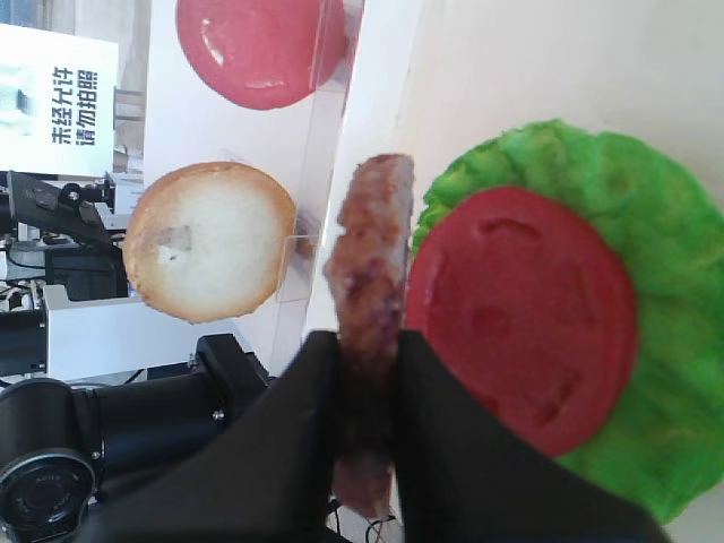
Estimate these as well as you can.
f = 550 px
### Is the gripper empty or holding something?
Holding something

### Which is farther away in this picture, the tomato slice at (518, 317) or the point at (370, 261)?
The tomato slice

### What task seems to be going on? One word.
Cooking

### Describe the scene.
A gripper holds a brown, meat-like piece edge-on above a pale surface. On the right, a red tomato slice lies on a green lettuce leaf, while a bun half and another red round piece sit on the left. Black robotic equipment and a sign with Chinese writing are visible at the left edge.

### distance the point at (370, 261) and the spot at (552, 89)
112 mm

